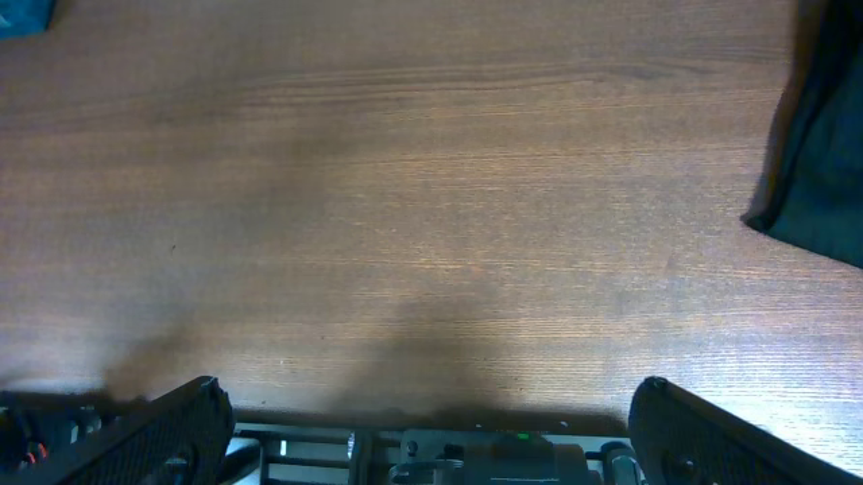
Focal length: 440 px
The lateral offset of the dark cloth at (811, 217) from the gripper fingertips is 300 millimeters right.
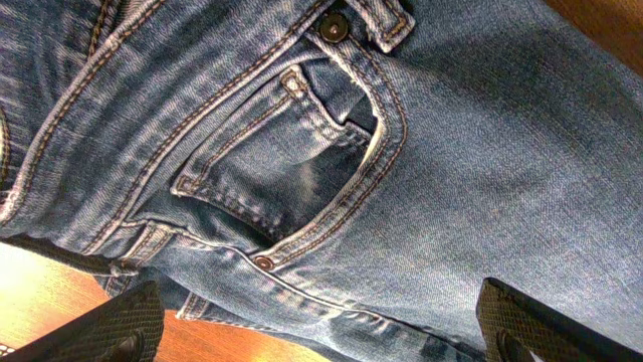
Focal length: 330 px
The lateral offset of the metal rivet at (334, 26) from the gripper fingertips is 6 millimeters right.
